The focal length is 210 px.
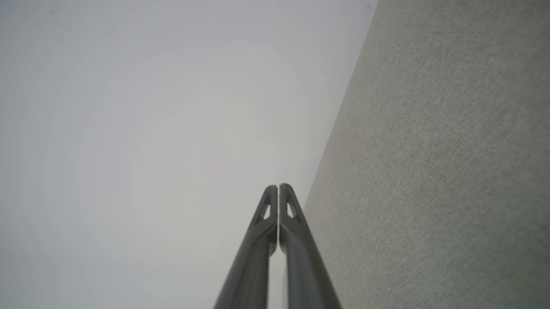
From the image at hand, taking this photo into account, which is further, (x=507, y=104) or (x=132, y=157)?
(x=132, y=157)

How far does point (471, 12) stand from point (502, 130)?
9.7 cm

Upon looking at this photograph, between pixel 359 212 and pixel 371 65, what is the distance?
202 mm

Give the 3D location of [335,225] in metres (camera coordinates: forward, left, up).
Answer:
(0.318, -0.092, -0.109)

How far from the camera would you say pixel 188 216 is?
0.68 metres

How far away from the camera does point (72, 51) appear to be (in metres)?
0.46

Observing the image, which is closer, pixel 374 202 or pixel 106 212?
pixel 374 202

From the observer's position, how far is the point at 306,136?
1.969 feet

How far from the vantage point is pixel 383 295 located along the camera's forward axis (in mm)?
201

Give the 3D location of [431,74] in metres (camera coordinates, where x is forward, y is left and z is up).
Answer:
(0.183, -0.138, 0.070)

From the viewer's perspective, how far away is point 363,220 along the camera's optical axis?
0.811 ft

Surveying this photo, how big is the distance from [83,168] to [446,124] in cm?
81.8

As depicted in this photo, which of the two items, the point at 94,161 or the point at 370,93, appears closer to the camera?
the point at 370,93

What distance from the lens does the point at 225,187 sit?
636 mm

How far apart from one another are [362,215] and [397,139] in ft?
0.32

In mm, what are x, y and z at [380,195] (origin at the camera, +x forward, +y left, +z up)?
(225, -114, -45)

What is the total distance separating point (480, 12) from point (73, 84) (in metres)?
0.73

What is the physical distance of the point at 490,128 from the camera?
5.11 inches

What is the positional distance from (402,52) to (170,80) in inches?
19.60

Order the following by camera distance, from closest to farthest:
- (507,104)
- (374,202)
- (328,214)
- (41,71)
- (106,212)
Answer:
(507,104)
(374,202)
(328,214)
(41,71)
(106,212)

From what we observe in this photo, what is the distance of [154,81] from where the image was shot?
51.8 cm

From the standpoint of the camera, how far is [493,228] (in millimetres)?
122

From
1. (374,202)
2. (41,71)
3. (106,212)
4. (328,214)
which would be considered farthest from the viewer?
(106,212)
